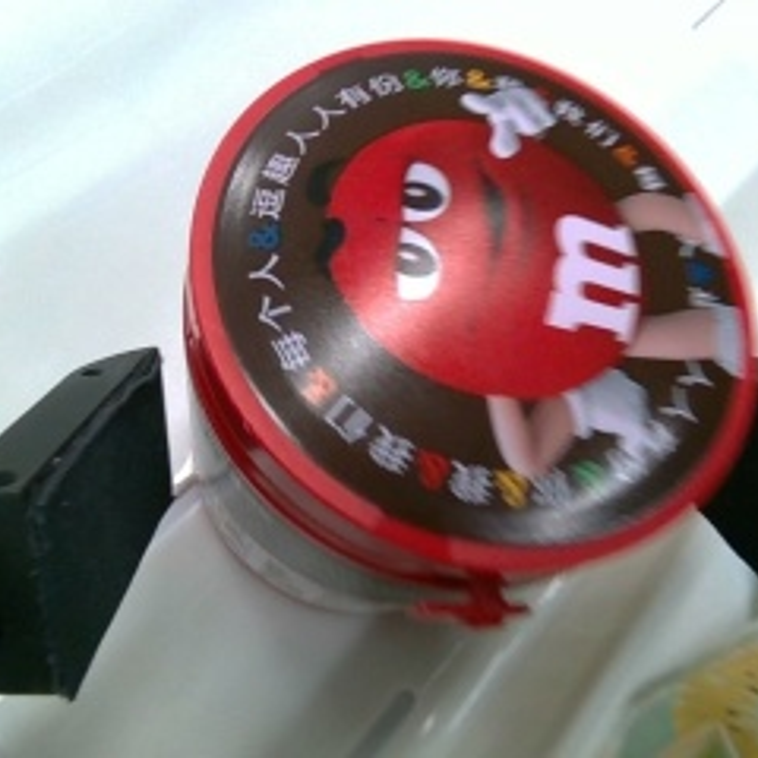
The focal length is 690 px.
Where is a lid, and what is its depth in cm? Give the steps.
Position in the image: (469, 266)
Edges: (191, 306), (746, 306)
Span in pixels = 746 - 191 = 555 px
Actual span ≈ 6.2 cm
Distance = focal length × actual span / span in pixels = 690 × 6.2 / 555 = 7.7 cm
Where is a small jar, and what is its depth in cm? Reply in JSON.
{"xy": [453, 333], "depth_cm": 7.0}
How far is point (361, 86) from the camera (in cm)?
8.1
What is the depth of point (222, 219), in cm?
7.3
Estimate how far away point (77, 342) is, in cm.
14.3
